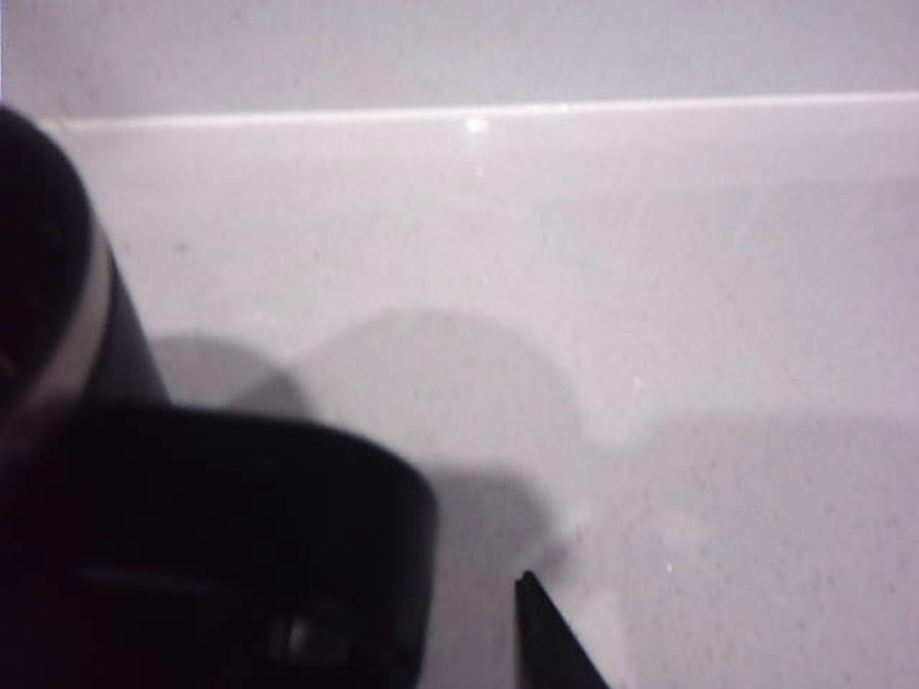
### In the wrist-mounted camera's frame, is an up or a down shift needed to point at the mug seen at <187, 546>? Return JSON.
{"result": "up"}

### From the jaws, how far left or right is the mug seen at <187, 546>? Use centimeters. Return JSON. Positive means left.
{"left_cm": 1.3}

